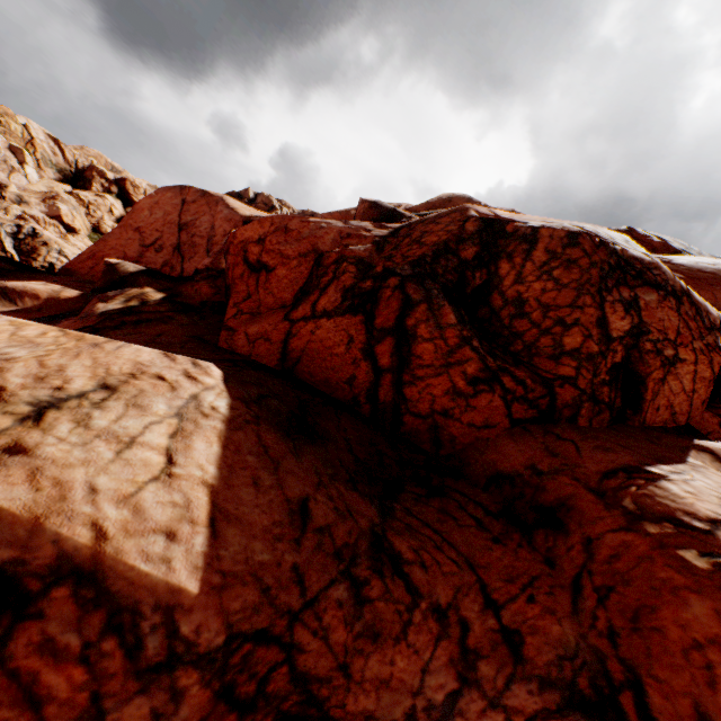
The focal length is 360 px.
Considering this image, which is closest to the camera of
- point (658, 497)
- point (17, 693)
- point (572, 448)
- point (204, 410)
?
point (17, 693)

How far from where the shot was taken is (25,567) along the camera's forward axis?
3.91 meters

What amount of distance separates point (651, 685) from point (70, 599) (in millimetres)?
8298

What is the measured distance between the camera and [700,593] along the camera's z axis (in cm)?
558

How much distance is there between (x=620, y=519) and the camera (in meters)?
6.94

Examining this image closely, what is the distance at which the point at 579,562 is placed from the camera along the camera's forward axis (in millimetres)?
7117

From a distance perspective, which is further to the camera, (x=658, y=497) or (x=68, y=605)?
(x=658, y=497)

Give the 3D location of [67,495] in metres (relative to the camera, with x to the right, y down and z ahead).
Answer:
(-3.54, 1.63, 4.35)

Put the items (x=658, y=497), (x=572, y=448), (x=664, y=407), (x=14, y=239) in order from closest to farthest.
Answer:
1. (x=658, y=497)
2. (x=572, y=448)
3. (x=664, y=407)
4. (x=14, y=239)

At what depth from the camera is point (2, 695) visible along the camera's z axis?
361cm

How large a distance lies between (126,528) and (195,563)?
95 centimetres

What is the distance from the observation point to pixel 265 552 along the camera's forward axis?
5.14 m

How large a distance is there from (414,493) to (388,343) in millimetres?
4573

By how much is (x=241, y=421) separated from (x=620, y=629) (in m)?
7.47

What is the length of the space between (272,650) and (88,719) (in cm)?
202

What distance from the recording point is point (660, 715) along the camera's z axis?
5.52m

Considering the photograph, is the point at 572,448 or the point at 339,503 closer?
the point at 339,503

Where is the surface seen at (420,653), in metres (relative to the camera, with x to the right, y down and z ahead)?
(0.97, 4.74, 5.82)

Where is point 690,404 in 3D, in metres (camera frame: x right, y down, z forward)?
(10.12, 1.37, 11.07)

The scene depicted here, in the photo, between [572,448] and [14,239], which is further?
[14,239]

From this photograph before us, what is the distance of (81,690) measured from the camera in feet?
12.6

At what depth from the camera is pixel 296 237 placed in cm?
1359

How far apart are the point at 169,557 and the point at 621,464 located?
29.7 feet
